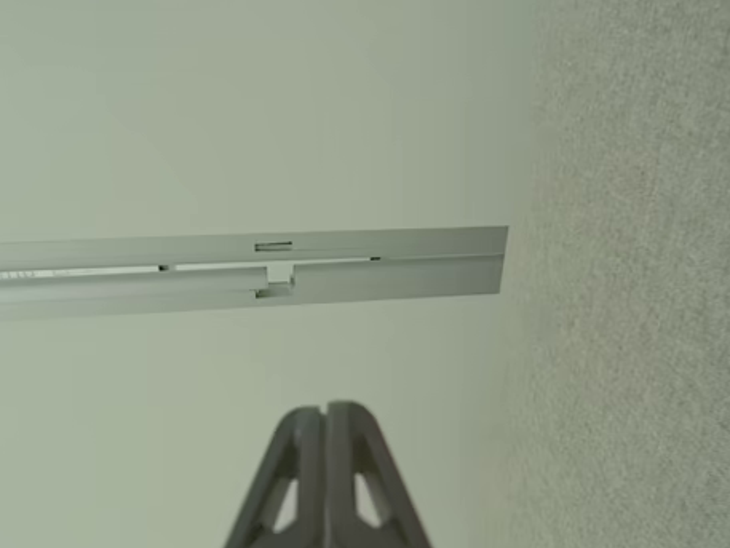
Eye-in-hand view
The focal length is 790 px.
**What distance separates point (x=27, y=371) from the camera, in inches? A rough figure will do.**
Seen from the camera, point (x=27, y=371) lies at a depth of 31 in.

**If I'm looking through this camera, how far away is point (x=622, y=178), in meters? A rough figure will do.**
Seen from the camera, point (x=622, y=178) lies at a depth of 0.28 m.

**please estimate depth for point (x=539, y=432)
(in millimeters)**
Looking through the camera, point (x=539, y=432) is about 354 mm away.

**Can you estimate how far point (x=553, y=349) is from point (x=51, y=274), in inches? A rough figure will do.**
Measured point to point, point (x=51, y=274) and point (x=553, y=349) are 22 in apart.

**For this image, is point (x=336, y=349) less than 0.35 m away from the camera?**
No.

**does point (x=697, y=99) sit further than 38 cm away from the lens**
No.

